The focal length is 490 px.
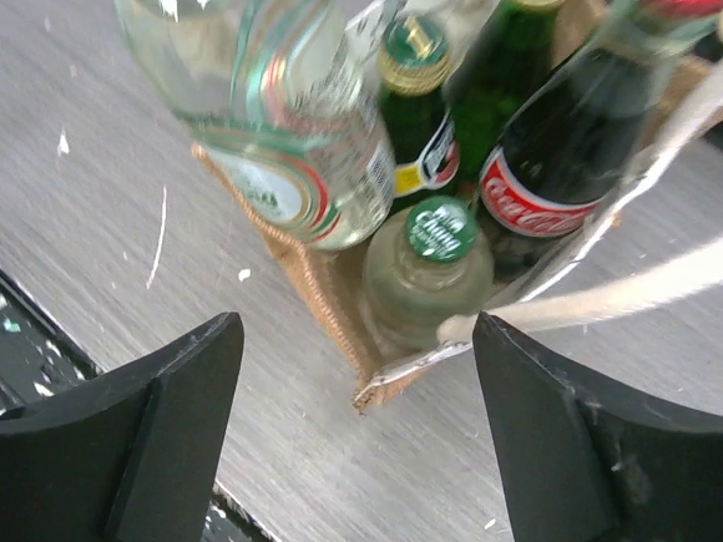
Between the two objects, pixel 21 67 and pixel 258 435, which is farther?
pixel 21 67

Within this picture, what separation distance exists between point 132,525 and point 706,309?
0.379 meters

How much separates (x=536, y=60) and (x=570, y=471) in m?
0.211

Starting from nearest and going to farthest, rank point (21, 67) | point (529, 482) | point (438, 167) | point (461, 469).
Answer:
point (529, 482) → point (438, 167) → point (461, 469) → point (21, 67)

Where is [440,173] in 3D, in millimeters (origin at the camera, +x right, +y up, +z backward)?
(41, 50, -251)

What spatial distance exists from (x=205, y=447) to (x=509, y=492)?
0.073 metres

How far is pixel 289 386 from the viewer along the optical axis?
33.9 centimetres

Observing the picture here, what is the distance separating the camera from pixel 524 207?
8.58 inches

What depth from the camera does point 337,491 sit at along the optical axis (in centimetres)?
32.1

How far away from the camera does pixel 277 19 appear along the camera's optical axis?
13.4 cm

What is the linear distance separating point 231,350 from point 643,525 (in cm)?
10.5

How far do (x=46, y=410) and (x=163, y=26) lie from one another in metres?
0.100

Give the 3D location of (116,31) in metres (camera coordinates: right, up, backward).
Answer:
(-0.212, 0.207, -0.419)

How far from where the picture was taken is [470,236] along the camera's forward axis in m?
0.183

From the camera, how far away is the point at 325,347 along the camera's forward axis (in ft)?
1.131

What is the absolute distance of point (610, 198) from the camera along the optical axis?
0.206m

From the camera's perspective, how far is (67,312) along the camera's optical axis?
1.181ft

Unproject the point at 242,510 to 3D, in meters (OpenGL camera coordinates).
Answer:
(-0.079, -0.159, -0.326)

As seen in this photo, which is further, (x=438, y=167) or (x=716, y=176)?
(x=716, y=176)

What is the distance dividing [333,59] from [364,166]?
1.68 inches

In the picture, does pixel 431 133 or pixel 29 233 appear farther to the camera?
pixel 29 233

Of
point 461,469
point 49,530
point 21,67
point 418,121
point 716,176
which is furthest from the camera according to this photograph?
point 21,67

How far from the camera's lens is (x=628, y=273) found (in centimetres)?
34.6
